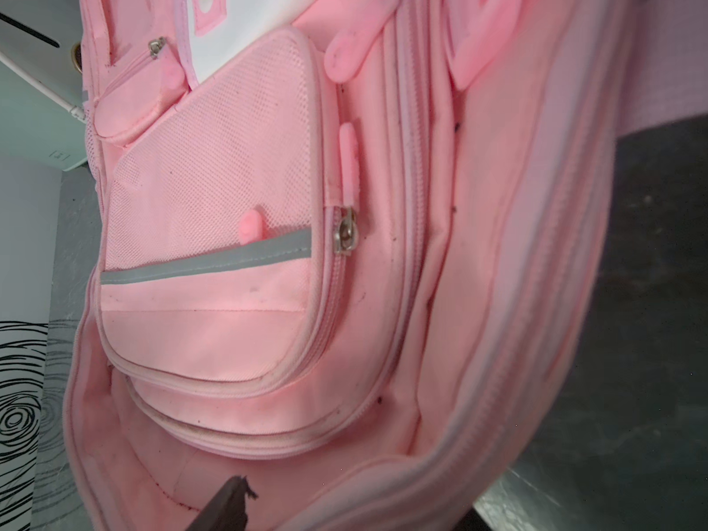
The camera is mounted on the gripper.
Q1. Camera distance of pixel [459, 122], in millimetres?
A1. approx. 79 mm

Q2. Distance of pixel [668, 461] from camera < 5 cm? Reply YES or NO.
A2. NO

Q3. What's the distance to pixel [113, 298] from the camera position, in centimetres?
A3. approx. 17.0 cm

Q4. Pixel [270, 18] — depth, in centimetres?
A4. approx. 11.5 cm

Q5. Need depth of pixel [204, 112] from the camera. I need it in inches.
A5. approx. 5.2 in

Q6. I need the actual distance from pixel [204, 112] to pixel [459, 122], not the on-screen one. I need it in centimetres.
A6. approx. 11.3 cm

